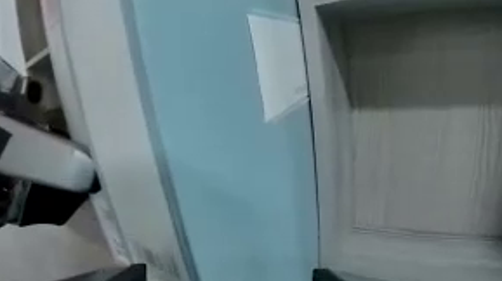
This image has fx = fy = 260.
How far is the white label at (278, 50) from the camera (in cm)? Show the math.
Actual size ≈ 5.8 cm
Endpoints: (273, 17), (288, 110)
Apparent size = √((288 − 273)² + (110 − 17)²) = 94 px
Distance = focal length × actual size / apparent size = 260 × 5.8 / 94 = 16.0 cm
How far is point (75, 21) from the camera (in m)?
0.092
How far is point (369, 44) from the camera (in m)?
0.268
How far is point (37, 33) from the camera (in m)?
0.510
